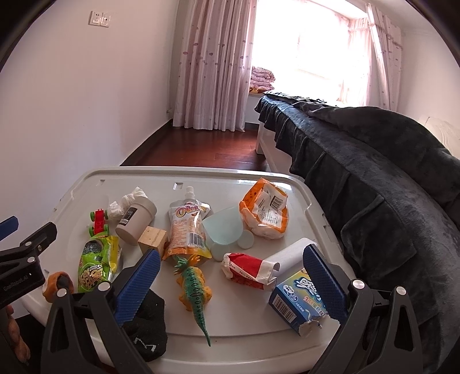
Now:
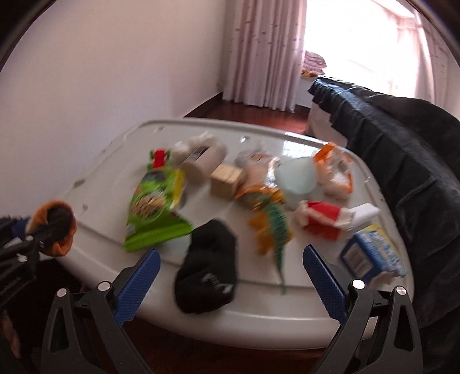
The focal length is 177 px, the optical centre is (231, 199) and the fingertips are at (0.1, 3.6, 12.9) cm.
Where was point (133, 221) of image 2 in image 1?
[82, 291]
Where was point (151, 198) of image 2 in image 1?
[91, 272]
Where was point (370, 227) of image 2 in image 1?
[296, 274]
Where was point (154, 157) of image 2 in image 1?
[94, 220]
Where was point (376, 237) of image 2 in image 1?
[303, 284]
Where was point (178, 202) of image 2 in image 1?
[116, 268]
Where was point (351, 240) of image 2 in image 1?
[274, 291]
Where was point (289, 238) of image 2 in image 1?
[207, 299]
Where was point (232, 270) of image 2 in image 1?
[160, 329]
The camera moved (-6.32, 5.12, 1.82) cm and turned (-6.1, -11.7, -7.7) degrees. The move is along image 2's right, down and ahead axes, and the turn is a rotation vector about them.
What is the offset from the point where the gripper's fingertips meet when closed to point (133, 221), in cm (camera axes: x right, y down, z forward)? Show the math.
In image 1: (82, 291)
Lens distortion: too large to triangulate
Depth ~ 17.0 cm
Right of the camera ~ -10.7 cm
Down from the camera ~ 2.4 cm
From the fingertips = (right, down, depth) - fingertips = (-10.7, 2.4, 17.0) - (0.1, 3.6, 12.9) = (-10.8, -1.2, 4.1) cm
Between the fingers? no
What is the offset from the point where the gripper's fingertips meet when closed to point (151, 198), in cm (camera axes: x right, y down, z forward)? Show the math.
In image 1: (91, 272)
Lens distortion: too large to triangulate
Depth ~ 18.2 cm
Right of the camera ~ -8.8 cm
Down from the camera ~ -0.1 cm
From the fingertips = (right, down, depth) - fingertips = (-8.8, -0.1, 18.2) - (0.1, 3.6, 12.9) = (-8.9, -3.7, 5.3) cm
Between the fingers? no
